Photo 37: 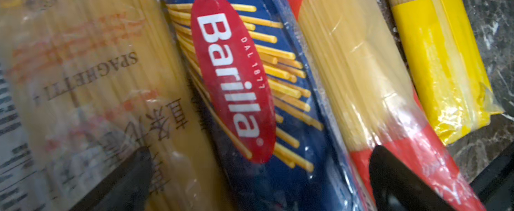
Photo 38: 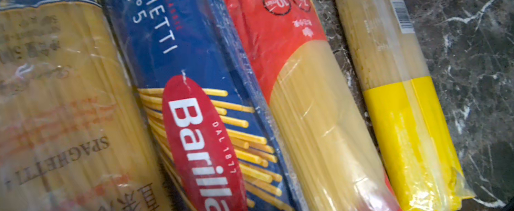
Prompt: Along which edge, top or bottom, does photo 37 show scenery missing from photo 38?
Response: Bottom

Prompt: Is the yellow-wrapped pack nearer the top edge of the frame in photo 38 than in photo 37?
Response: No

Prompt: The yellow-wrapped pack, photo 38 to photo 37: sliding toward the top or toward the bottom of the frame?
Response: Toward the top

